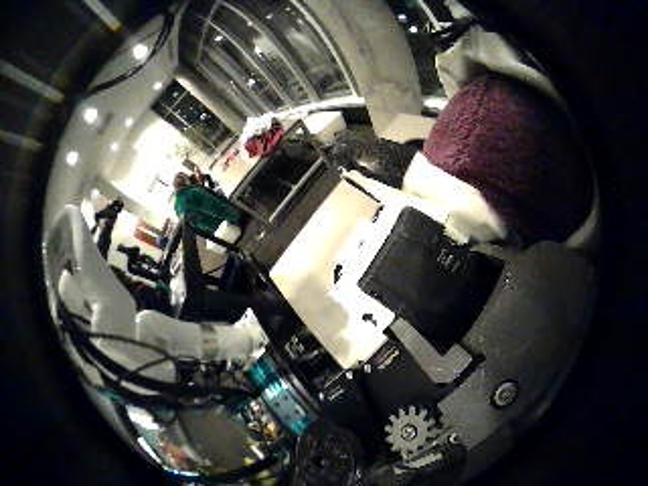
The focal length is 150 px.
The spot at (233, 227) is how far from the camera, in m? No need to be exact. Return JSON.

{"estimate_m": 1.76}

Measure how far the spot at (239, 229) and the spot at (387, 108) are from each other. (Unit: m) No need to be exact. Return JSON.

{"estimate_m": 2.14}

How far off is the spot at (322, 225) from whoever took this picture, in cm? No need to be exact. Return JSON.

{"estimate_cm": 51}

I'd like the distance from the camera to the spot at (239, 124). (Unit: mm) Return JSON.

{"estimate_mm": 4468}

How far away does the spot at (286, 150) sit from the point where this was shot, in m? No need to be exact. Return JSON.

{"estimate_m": 2.36}

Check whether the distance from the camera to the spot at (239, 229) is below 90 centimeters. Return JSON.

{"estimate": false}

